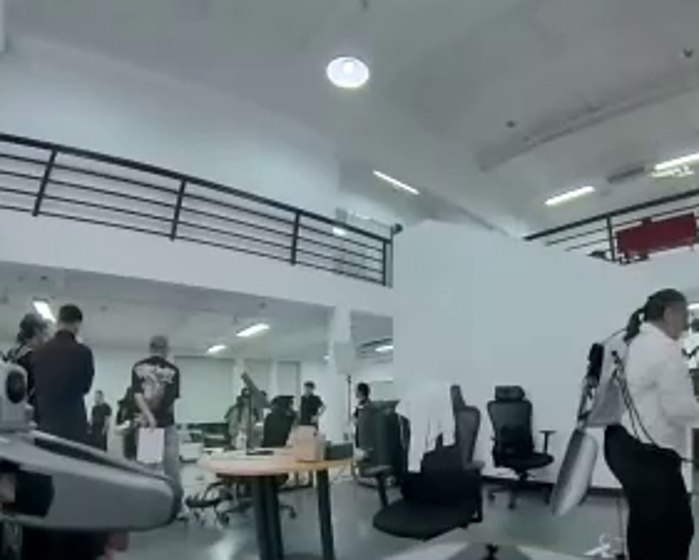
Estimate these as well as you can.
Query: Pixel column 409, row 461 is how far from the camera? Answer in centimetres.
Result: Close to 204.7 centimetres.
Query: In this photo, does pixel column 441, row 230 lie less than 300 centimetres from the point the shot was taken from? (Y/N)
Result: N
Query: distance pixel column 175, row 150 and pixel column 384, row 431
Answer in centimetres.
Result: Looks like 421.1 centimetres.
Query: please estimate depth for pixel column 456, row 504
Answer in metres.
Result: The depth is 1.799 metres.
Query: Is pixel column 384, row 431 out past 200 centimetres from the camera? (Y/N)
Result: Y
